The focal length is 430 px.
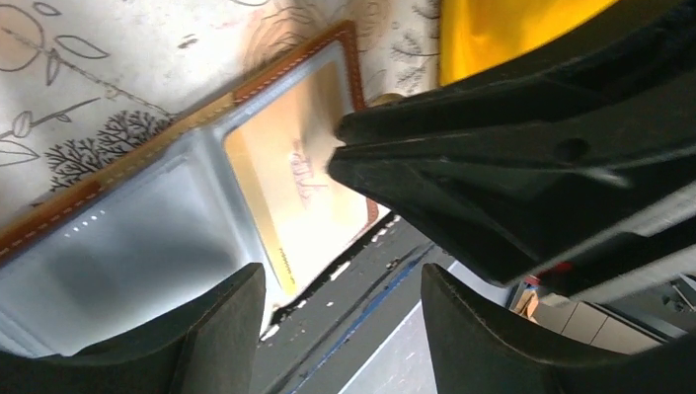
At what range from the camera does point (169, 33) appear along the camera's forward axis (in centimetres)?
10.9

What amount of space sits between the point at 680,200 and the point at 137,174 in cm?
13.7

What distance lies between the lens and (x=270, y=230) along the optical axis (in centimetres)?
15.9

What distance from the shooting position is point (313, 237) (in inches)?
7.39

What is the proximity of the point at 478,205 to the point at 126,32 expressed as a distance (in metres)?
0.110

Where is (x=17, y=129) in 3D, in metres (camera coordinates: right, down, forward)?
(-0.072, -0.014, 0.092)

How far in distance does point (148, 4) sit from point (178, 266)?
0.073 m

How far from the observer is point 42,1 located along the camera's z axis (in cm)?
8.7

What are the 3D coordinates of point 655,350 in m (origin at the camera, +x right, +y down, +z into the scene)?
(0.030, 0.015, 0.041)

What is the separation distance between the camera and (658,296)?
1.202 metres

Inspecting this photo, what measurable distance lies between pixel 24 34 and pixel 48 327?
2.77 inches

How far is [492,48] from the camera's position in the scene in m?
0.198

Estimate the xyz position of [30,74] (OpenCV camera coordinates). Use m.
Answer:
(-0.067, -0.026, 0.090)

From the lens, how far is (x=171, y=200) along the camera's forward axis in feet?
0.397

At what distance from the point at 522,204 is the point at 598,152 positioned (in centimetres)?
3.6

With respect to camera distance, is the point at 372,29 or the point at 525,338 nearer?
the point at 525,338

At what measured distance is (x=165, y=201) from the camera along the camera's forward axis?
0.119 meters

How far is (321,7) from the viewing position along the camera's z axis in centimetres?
14.4

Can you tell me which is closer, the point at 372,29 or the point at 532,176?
the point at 532,176

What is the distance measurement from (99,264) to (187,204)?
2.8 centimetres

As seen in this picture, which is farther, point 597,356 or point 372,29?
point 372,29

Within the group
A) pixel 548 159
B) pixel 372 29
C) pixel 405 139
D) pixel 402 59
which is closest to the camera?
pixel 548 159

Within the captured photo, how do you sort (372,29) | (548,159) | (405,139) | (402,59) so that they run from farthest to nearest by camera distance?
(402,59)
(372,29)
(405,139)
(548,159)
